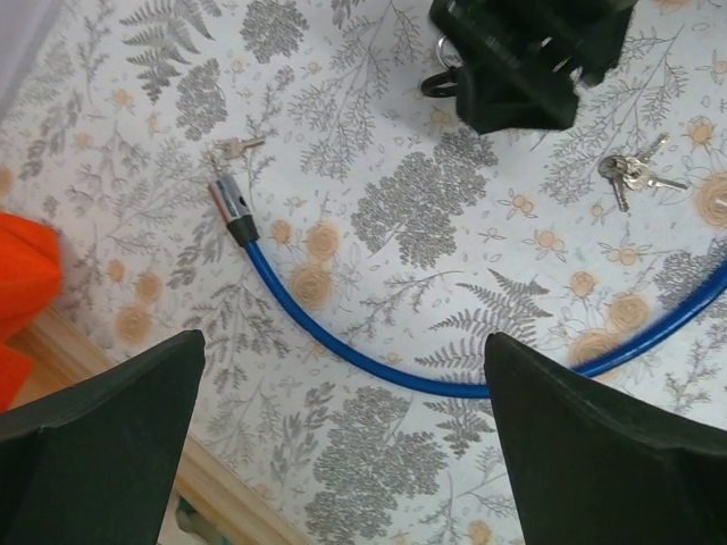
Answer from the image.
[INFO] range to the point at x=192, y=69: 45 centimetres
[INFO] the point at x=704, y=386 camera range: 37 centimetres
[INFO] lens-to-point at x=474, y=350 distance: 40 centimetres
